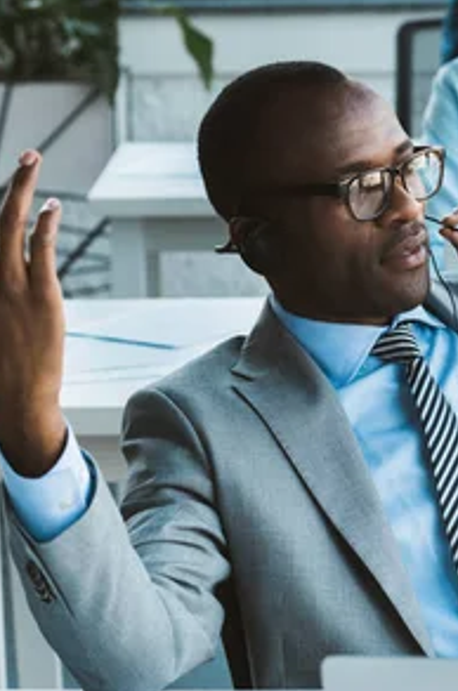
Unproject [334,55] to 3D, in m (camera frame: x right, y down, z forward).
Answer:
(0.26, -0.72, 4.91)

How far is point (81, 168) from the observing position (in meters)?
4.78

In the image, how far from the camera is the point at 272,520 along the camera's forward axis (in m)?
1.56

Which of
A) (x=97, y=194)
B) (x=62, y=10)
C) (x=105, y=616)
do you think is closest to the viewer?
(x=105, y=616)

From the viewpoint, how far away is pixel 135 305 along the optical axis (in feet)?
8.99

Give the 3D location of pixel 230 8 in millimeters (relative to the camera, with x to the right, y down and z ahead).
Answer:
(2, -838, 4911)

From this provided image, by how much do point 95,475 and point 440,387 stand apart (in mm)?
410

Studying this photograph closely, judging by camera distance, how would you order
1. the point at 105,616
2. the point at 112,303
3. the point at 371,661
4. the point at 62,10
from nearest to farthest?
the point at 371,661 → the point at 105,616 → the point at 112,303 → the point at 62,10

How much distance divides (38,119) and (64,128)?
7 centimetres

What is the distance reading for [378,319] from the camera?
1.67 metres

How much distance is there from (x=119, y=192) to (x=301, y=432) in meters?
2.12

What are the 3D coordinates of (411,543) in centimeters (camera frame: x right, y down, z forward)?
(15, 16, 159)

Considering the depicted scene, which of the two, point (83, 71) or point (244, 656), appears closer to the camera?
point (244, 656)

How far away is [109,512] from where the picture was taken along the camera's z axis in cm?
137

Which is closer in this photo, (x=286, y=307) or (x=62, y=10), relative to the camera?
(x=286, y=307)

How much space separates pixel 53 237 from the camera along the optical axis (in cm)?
122

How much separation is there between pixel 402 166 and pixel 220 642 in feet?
1.35

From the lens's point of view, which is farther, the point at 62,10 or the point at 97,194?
the point at 62,10

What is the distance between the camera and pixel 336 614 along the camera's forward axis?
1543 mm

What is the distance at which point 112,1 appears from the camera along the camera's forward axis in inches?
189

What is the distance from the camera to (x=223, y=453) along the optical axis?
1572mm

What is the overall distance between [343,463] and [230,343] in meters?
0.16
